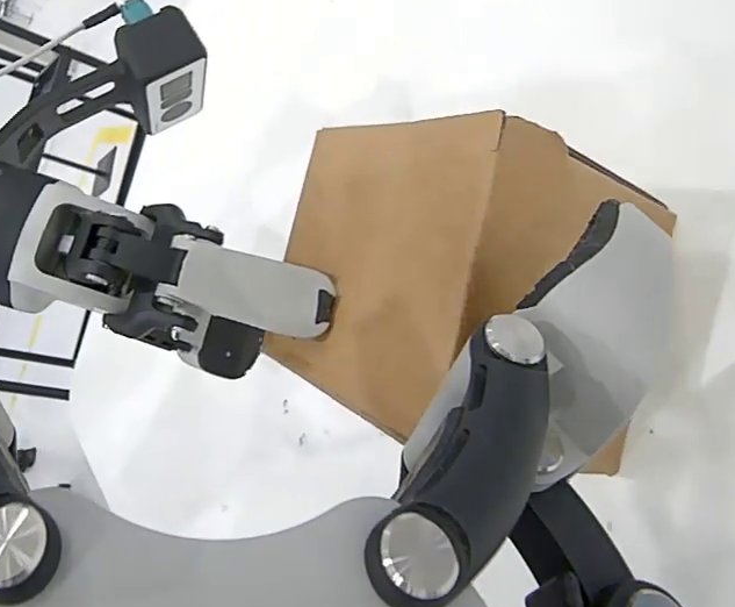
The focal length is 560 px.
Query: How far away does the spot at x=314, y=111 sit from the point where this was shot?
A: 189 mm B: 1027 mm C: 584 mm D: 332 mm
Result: D
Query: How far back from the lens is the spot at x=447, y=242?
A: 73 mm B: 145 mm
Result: B
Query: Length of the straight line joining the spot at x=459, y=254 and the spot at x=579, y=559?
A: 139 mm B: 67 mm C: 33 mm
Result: B
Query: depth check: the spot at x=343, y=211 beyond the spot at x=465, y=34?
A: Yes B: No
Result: B
